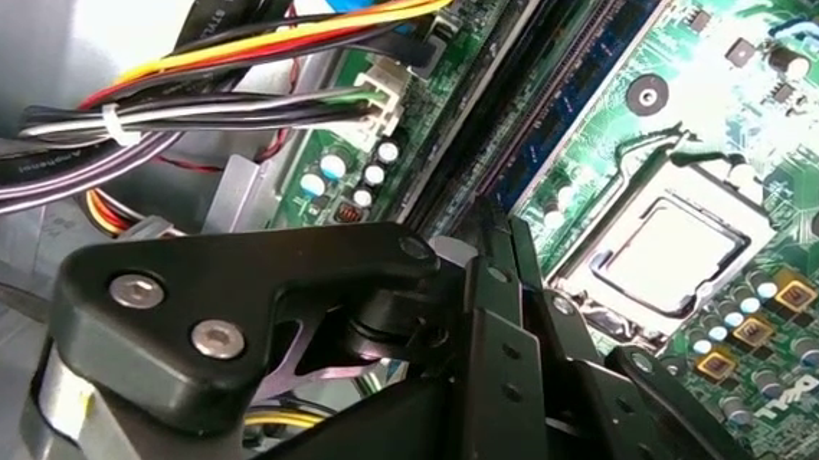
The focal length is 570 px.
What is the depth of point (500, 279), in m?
0.121
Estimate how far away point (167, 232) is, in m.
0.188
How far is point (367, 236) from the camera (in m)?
0.109
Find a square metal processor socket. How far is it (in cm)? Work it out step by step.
Position in the image: (677, 235)
Endpoints: (609, 310), (724, 181)
Apparent span = sqrt((724 - 609)^2 + (310 - 181)^2) = 173 px
True span ≈ 5.6 cm
Distance from the camera = focal length * true span / apparent span = 570 * 5.6 / 173 = 18.5 cm
